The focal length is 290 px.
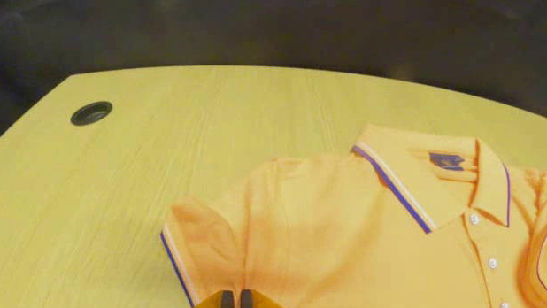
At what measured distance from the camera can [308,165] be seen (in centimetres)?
23.4

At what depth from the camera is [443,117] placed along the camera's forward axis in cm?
35.2

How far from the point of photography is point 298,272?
162 mm

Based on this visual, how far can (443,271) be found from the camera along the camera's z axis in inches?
6.45

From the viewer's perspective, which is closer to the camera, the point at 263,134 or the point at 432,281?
the point at 432,281

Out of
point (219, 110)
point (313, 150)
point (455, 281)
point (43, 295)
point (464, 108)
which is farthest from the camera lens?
point (464, 108)

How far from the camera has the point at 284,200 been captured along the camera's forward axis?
206 mm

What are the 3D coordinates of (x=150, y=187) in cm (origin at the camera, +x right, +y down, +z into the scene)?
(-10.0, 3.0, 21.4)

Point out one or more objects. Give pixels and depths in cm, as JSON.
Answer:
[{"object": "pale wood table", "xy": [50, 232], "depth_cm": 16.3}]

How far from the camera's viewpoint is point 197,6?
367mm

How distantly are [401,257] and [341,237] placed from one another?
1.94 inches

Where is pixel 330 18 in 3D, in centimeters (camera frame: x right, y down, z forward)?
(9.2, -23.3, 37.9)

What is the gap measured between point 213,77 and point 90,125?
187mm

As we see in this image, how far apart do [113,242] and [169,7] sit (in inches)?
15.30

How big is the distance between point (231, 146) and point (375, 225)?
151mm

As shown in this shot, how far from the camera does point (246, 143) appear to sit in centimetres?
27.0

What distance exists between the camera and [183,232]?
0.166 meters

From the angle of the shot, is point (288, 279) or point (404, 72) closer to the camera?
point (288, 279)
